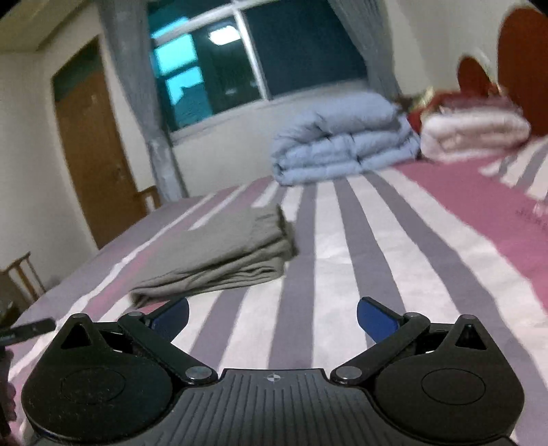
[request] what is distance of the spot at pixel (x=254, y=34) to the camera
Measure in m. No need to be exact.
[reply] I'd say 1.42 m.
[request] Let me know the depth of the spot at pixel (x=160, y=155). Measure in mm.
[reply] It's about 1678 mm away.
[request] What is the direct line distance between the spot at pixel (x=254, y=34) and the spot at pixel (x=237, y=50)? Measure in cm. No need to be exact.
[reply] I get 18 cm.
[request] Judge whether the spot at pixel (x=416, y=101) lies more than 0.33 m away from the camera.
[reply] Yes
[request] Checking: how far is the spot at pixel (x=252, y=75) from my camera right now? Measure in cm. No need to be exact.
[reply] About 155 cm from the camera.
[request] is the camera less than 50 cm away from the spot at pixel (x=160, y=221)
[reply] No
